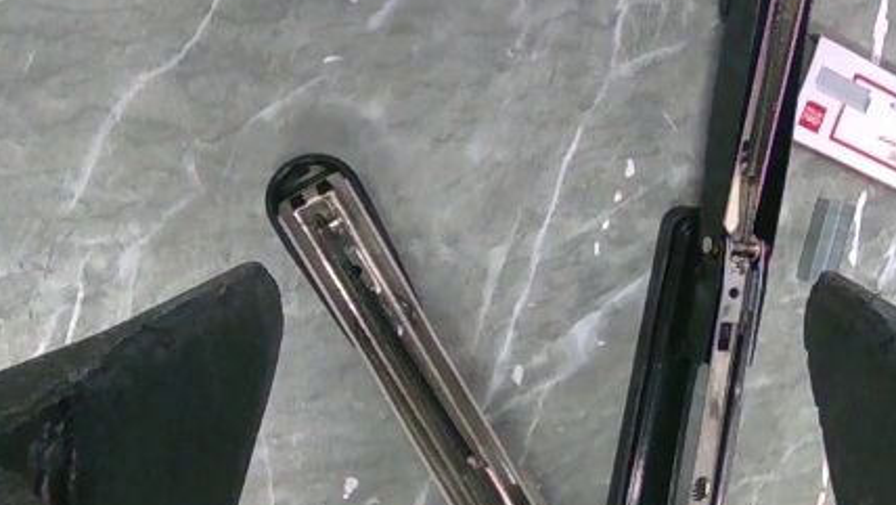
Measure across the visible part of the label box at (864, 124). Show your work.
Actual size ≈ 3.9 cm
Edge pixels: (844, 166), (889, 72)
Apparent size = sqrt((889 - 844)^2 + (166 - 72)^2) = 104 px
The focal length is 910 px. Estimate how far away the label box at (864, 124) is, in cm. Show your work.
Distance from the camera = focal length * actual size / apparent size = 910 * 3.9 / 104 = 34.1 cm
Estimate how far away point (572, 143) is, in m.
0.31
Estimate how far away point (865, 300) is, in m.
0.12
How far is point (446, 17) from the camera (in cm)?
29.3
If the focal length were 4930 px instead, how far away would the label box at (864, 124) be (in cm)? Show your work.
Distance from the camera = focal length * actual size / apparent size = 4930 * 3.9 / 104 = 184.9 cm
